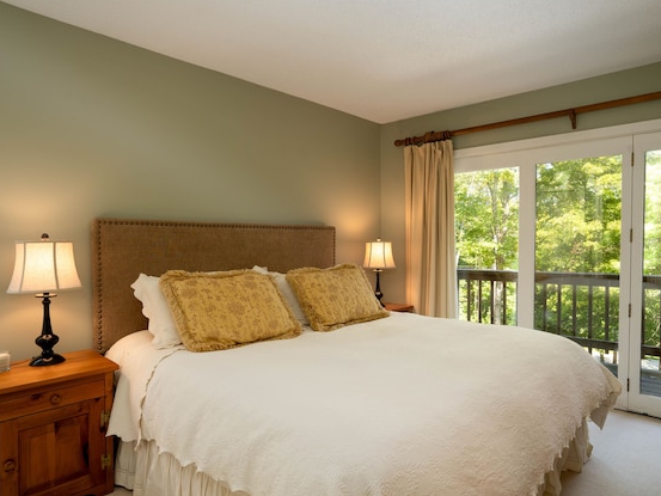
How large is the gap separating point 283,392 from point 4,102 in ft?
7.17

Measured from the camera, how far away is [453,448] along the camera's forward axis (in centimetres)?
127

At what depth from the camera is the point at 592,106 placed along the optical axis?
125 inches

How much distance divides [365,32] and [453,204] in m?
1.97

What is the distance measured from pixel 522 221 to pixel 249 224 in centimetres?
237

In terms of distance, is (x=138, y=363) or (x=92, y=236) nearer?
(x=138, y=363)

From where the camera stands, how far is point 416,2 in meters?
2.24

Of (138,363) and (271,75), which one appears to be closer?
(138,363)

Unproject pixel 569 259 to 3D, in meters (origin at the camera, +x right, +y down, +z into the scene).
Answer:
(2.01, 0.10, 3.45)

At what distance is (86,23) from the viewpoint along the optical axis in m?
2.54

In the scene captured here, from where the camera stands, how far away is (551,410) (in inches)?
67.7

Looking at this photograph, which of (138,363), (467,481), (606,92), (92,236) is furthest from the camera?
(606,92)

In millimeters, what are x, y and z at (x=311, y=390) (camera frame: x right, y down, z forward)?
(-69, 530, 1573)

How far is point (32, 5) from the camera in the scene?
2358 mm

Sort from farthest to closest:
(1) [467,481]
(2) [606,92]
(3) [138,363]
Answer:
(2) [606,92] → (3) [138,363] → (1) [467,481]

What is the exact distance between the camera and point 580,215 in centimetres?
337

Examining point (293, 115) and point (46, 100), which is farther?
point (293, 115)

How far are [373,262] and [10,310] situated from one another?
2.73 m

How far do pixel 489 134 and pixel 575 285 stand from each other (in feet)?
5.01

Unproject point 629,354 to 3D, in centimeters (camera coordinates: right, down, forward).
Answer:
(232, 83, 316)

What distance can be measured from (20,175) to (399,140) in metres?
3.24

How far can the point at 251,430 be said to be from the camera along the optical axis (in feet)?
4.79

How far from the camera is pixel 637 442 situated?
2642 millimetres
